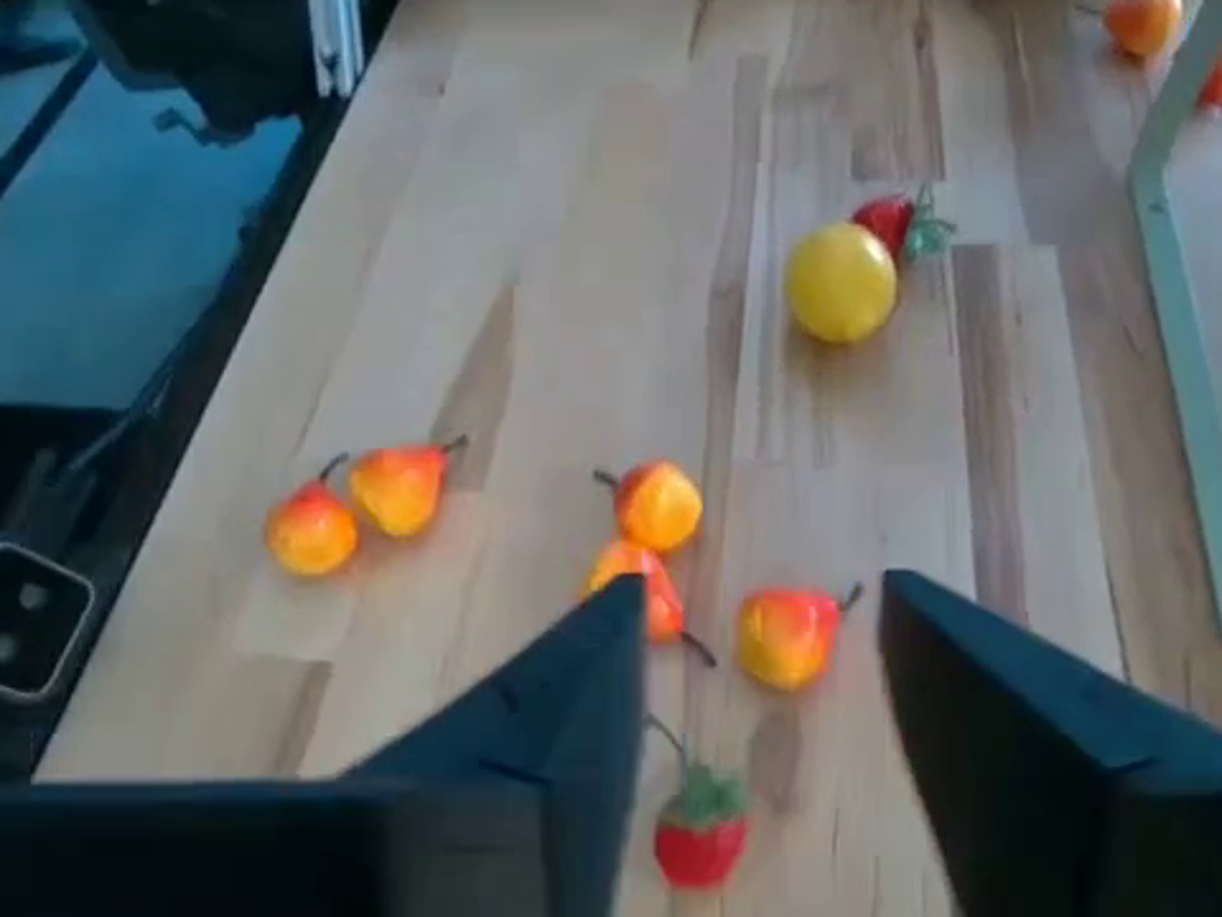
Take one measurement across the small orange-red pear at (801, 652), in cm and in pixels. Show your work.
True size ~ 2.9 cm
Edges: (798, 590), (804, 687)
Size in pixels = sqrt((804 - 798)**2 + (687 - 590)**2) = 97 px
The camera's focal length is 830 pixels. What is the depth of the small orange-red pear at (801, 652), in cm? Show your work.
Distance from the camera = focal length * true size / size in pixels = 830 * 2.9 / 97 = 24.8 cm
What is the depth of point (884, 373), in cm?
32.8
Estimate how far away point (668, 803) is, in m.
0.244
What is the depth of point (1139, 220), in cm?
35.5
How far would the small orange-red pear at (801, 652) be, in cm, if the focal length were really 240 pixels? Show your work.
Distance from the camera = focal length * true size / size in pixels = 240 * 2.9 / 97 = 7.2 cm
